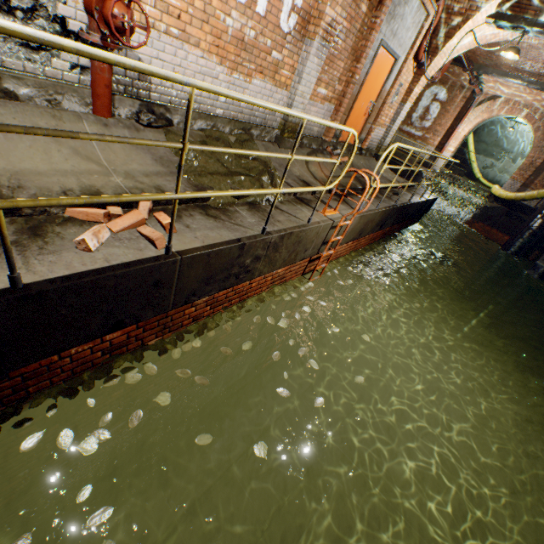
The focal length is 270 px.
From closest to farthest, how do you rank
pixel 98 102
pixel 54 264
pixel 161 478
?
pixel 54 264 < pixel 98 102 < pixel 161 478

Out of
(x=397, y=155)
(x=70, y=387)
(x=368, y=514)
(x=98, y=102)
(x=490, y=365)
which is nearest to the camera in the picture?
(x=70, y=387)

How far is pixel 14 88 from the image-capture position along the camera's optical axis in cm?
262

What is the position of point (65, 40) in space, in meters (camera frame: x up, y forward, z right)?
(1.00, 1.18, -0.90)

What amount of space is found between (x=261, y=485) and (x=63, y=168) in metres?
6.42

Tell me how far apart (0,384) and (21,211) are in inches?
51.0

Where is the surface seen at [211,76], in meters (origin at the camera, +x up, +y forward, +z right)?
(2.85, 3.97, -0.89)

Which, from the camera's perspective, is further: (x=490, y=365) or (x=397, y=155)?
(x=397, y=155)

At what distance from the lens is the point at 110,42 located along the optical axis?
277 centimetres

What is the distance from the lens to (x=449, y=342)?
12.8 m

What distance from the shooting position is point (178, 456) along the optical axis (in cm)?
511

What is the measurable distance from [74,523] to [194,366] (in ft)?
9.17

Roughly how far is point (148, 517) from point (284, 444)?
2.99 metres

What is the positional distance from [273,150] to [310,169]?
3.44 feet

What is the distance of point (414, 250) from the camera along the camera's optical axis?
16.3 m

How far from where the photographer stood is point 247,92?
4.55 metres

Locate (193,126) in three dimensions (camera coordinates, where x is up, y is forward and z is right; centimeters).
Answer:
(221, 413, -119)

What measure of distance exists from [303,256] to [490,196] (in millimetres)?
17674

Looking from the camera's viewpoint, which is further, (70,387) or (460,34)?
(460,34)

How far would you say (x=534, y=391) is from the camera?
1151 centimetres

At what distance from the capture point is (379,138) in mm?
9125

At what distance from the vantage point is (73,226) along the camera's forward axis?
2248 mm

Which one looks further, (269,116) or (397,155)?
(397,155)
